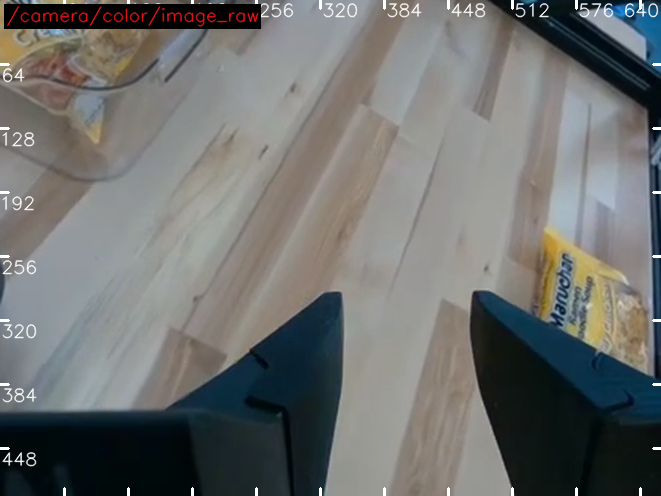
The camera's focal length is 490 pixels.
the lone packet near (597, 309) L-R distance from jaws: Right by 19cm.
